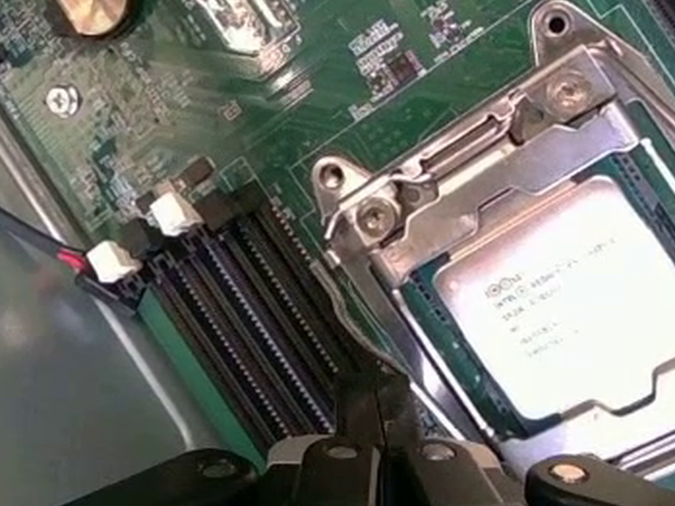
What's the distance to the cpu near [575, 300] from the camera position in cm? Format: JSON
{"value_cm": 15.3}
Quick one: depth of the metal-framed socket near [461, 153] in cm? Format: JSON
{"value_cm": 15.3}
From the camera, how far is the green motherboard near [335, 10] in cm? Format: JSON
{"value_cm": 15.8}
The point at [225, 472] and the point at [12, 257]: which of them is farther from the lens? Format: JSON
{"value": "point at [12, 257]"}
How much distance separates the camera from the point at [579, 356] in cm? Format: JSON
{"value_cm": 15.6}
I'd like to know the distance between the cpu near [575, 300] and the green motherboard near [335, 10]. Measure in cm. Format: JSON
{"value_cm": 7.7}
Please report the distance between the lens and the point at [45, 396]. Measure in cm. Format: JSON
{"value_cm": 16.0}
